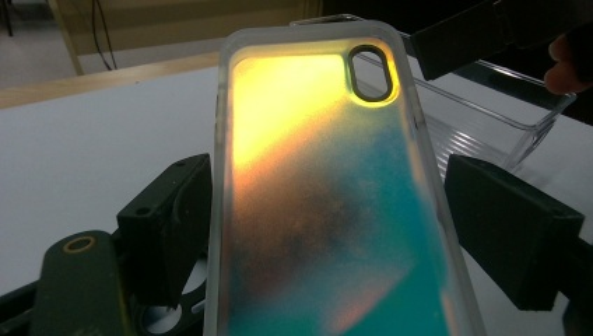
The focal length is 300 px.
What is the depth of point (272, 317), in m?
0.08
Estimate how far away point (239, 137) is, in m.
0.10
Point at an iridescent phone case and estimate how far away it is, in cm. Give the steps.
Position in the image: (336, 261)
Edge pixels: (214, 179), (438, 177)
Apparent span = sqrt((438 - 214)**2 + (179 - 177)**2) = 224 px
Real span ~ 6.6 cm
Depth = focal length * real span / apparent span = 300 * 6.6 / 224 = 8.8 cm
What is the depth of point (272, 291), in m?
0.08
